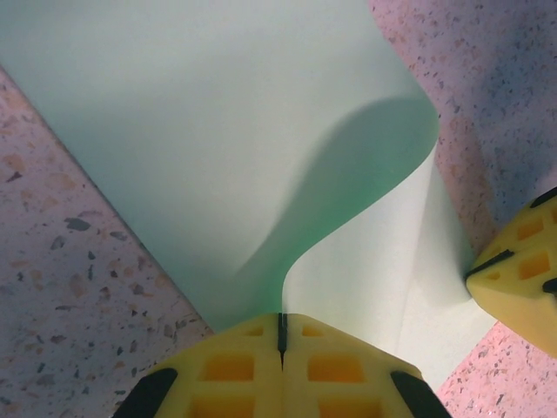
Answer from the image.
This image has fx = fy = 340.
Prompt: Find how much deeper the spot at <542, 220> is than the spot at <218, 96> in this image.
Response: around 3.0 centimeters

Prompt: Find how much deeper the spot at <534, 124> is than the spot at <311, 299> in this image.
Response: around 4.1 centimeters

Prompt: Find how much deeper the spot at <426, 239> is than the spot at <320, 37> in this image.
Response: around 2.4 centimeters

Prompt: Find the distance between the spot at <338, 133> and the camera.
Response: around 10.5 centimeters

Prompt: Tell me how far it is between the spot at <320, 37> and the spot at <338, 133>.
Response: around 2.9 centimeters

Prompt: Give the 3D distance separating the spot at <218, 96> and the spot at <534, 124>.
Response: around 13.7 centimeters

